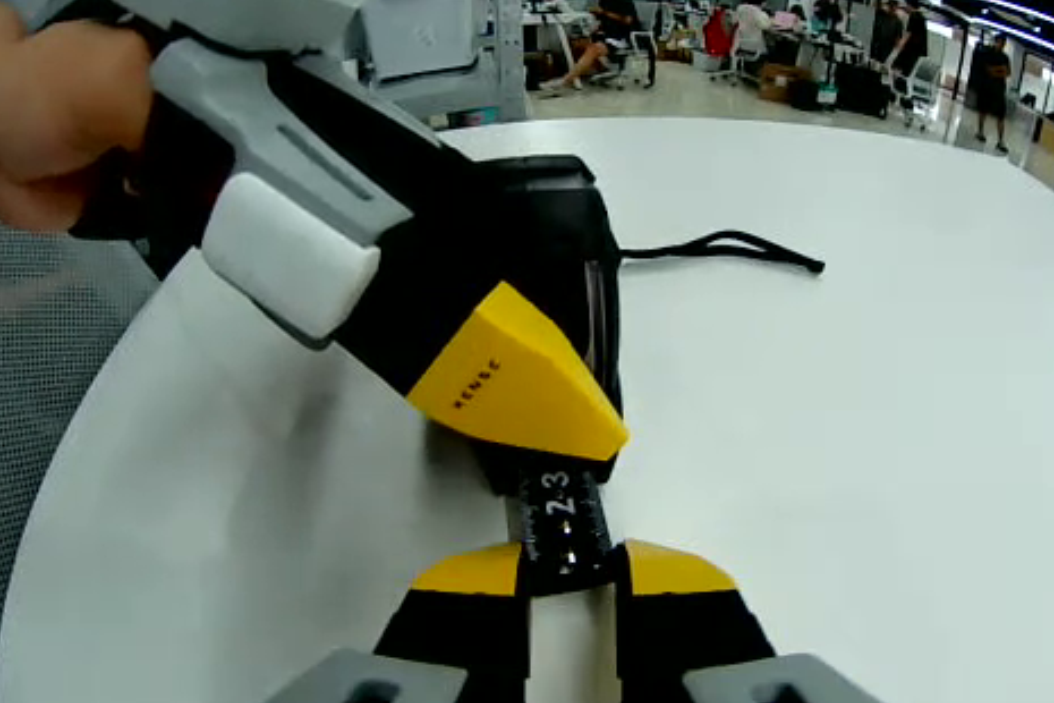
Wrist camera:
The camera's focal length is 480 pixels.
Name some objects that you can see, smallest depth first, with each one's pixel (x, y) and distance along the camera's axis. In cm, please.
- metal shelf: [477, 89], 84.6 cm
- cardboard box: [776, 80], 392.8 cm
- white office chair: [923, 80], 393.6 cm
- white office chair: [633, 62], 419.0 cm
- white office chair: [742, 60], 433.9 cm

